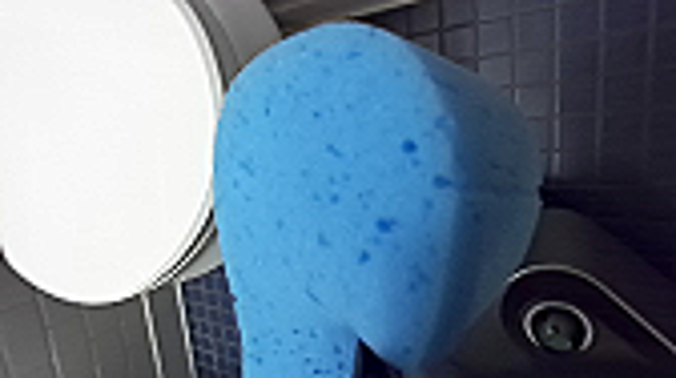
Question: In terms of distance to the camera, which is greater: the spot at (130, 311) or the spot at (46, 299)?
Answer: The spot at (130, 311)

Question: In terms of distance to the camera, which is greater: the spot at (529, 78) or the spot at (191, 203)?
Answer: The spot at (529, 78)

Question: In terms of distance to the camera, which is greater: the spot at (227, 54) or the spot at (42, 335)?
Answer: The spot at (42, 335)

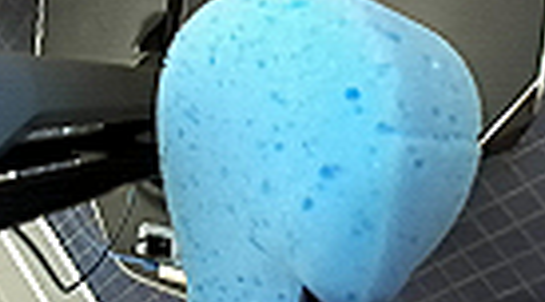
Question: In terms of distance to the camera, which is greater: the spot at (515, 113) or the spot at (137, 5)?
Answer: The spot at (137, 5)

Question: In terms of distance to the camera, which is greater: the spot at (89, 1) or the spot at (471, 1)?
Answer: The spot at (89, 1)

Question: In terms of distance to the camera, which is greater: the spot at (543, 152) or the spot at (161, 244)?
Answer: The spot at (543, 152)

